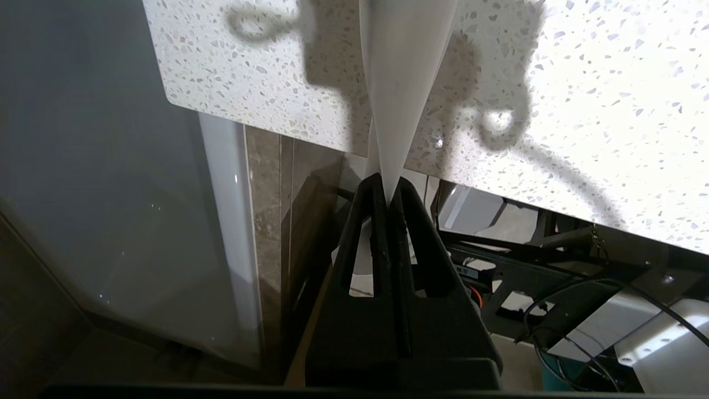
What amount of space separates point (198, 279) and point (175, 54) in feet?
2.925

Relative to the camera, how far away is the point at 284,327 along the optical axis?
1079 mm

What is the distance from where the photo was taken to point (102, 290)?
1.237 metres

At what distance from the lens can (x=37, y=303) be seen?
120.3 cm

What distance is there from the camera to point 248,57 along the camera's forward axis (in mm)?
220

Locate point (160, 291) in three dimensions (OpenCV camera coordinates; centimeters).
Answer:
(-61.4, 28.3, 113.1)

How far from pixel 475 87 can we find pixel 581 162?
0.258ft

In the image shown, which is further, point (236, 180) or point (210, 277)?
point (210, 277)

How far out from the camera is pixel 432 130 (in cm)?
22.1

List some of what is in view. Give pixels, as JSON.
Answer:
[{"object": "sachet", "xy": [405, 83]}]

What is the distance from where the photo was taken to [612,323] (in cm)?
39.1

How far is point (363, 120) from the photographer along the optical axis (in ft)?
0.753

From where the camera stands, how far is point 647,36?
0.161 m

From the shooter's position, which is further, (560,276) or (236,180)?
(236,180)

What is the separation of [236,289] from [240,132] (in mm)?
521

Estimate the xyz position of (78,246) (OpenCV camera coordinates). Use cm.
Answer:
(-84.3, 13.7, 109.2)

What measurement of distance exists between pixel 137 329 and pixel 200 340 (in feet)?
0.989

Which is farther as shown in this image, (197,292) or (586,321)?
(197,292)
